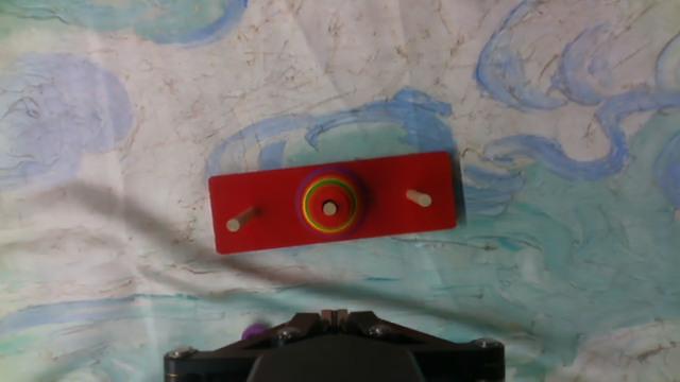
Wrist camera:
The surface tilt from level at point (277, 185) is 5 deg.
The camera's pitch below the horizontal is 88 deg.
